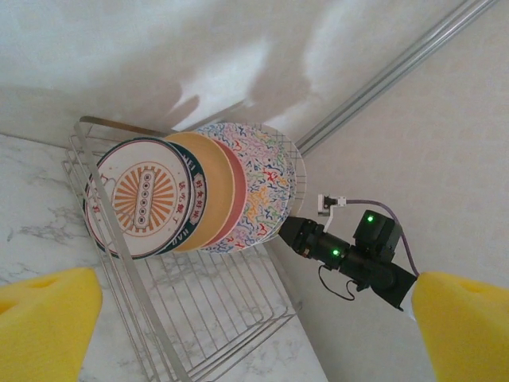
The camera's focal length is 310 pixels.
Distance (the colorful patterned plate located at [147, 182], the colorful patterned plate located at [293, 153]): 0.283 metres
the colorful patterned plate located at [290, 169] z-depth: 0.593 metres
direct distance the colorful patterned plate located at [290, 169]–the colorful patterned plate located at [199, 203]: 0.215 metres
